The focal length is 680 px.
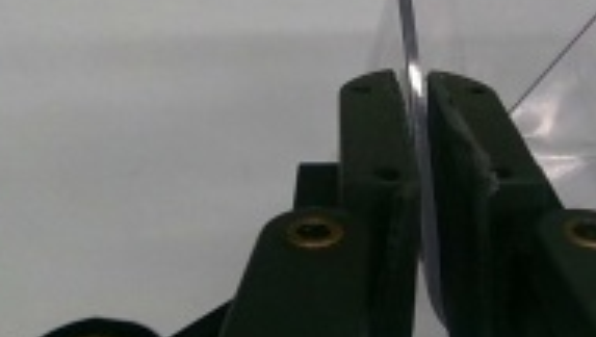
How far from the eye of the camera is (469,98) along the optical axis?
10.4 cm

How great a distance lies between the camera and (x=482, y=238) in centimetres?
8.4

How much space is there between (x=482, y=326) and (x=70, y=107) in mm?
152

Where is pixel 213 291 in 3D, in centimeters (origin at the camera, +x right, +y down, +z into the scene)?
(-2.2, 3.2, 18.6)

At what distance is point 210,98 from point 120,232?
4.7 cm

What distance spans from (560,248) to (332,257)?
0.082ft

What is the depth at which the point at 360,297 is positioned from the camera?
0.067 meters

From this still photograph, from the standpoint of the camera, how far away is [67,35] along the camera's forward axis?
0.696 feet

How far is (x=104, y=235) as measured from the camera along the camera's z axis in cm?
19.0

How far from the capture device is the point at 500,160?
0.285ft

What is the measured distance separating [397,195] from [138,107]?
0.444 feet

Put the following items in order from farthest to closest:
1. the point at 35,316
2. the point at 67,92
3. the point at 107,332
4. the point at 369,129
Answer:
1. the point at 67,92
2. the point at 35,316
3. the point at 369,129
4. the point at 107,332

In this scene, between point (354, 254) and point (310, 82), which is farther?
point (310, 82)

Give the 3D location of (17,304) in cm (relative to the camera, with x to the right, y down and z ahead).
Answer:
(-7.1, 3.4, 18.3)

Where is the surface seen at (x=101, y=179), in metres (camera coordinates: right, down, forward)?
(-0.054, 0.003, 0.196)

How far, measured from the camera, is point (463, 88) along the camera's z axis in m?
0.108

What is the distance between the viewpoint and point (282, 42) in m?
0.215

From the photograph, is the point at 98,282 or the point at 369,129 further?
the point at 98,282

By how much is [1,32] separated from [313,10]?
9.5 centimetres

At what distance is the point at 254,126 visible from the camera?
20.4 centimetres

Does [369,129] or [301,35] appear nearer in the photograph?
[369,129]

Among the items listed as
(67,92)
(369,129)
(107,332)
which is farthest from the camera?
(67,92)
